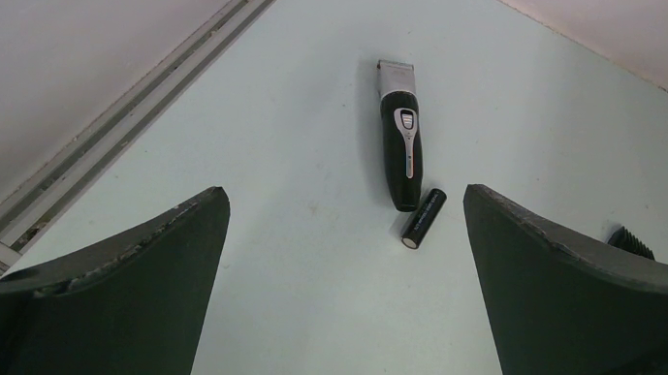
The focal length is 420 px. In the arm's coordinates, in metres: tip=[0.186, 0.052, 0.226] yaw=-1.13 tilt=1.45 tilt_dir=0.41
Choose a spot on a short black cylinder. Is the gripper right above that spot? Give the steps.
Short black cylinder: at (422, 219)
Spot straight below the gripper: (279, 317)
Gap right in the picture ~ 0.126 m
Gap up in the picture ~ 0.091 m
Picture right, in the arm's axes = (cos(yaw), sin(yaw)) = (cos(-1.13), sin(-1.13)) = (0.427, -0.904)
Picture up, in the arm's axes = (-sin(yaw), cos(yaw)) = (0.904, 0.427)
Move = gap right * picture right + gap up * picture up = 0.126 * (0.427, -0.904) + 0.091 * (0.904, 0.427) = (0.136, -0.075) m
New position = tip + move = (0.186, 0.052) + (0.136, -0.075) = (0.322, -0.023) m
Length of the move = sqrt(0.136**2 + (-0.075)**2) = 0.155 m
Lined up (within 0.02 m)? 0.155 >= 0.02, so no
